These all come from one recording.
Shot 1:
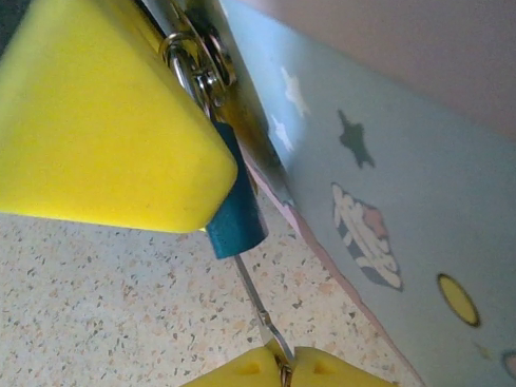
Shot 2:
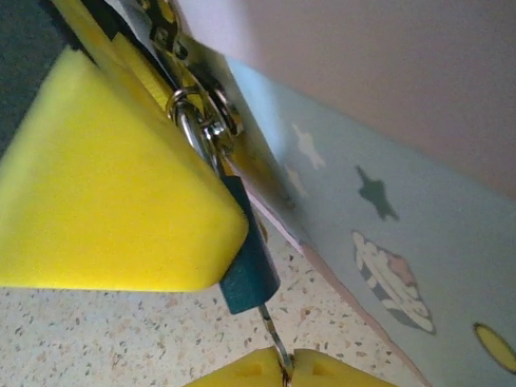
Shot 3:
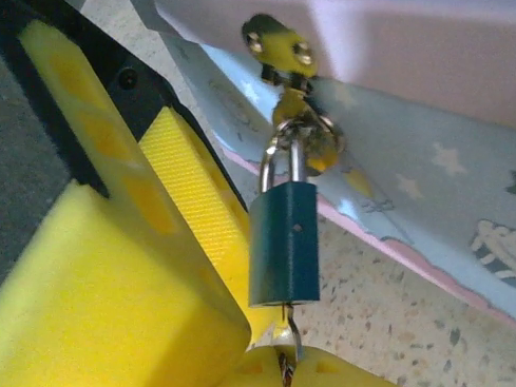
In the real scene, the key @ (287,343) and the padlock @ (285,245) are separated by 2.1 centimetres, point to point.
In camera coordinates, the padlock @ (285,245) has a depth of 8.2 centimetres.
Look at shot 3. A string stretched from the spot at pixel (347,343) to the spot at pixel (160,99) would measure 9.8 centimetres.
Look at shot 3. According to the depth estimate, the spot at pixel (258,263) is 8.6 centimetres from the camera.
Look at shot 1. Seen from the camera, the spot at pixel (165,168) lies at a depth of 6.4 centimetres.
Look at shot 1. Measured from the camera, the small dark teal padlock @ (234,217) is 7.4 centimetres away.
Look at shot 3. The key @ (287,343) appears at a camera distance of 8.4 centimetres.
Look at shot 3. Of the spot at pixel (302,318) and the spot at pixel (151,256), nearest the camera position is the spot at pixel (151,256).
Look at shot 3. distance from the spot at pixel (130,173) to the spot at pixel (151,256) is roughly 1.5 centimetres
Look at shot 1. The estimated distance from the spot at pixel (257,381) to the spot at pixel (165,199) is 3.7 centimetres.
